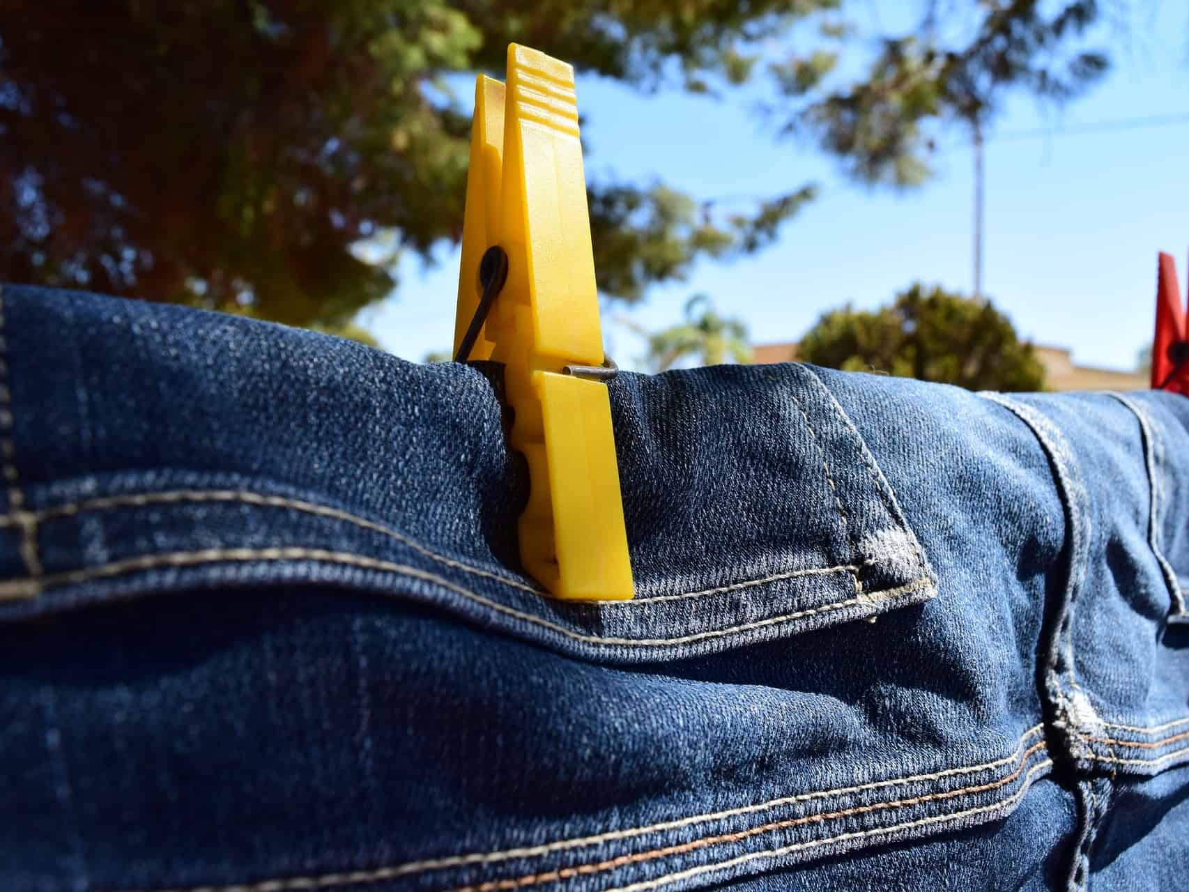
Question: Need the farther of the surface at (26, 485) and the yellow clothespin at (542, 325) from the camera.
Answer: The yellow clothespin at (542, 325).

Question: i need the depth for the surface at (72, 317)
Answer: 125 millimetres.

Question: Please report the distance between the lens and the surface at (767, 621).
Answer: 167 millimetres.

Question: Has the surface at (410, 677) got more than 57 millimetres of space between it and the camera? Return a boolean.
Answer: True

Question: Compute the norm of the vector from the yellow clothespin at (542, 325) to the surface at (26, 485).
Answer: 68 millimetres.

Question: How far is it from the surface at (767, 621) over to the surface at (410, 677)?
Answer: 59 millimetres.

